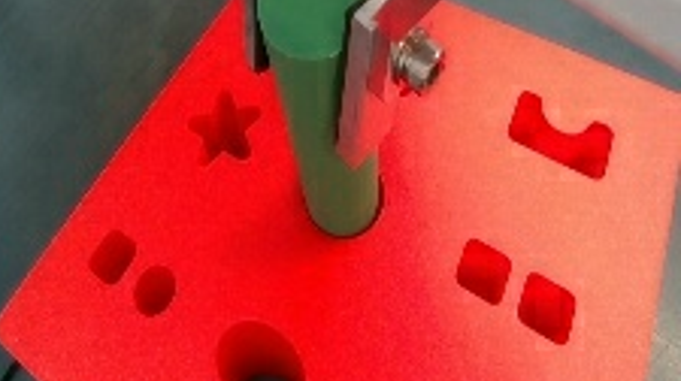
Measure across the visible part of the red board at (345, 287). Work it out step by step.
Physical size ≈ 24.6 cm
Endpoints: (55, 241), (650, 336)
Size in pixels = √((650 - 55)² + (336 - 241)²) = 603 px
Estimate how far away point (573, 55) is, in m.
0.23
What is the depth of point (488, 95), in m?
0.23
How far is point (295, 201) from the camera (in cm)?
21.5
